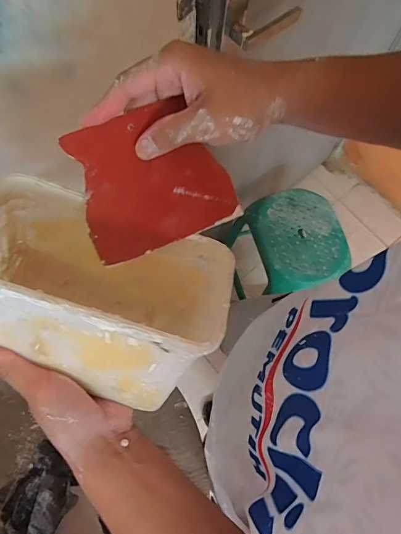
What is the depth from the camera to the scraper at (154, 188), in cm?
30.2
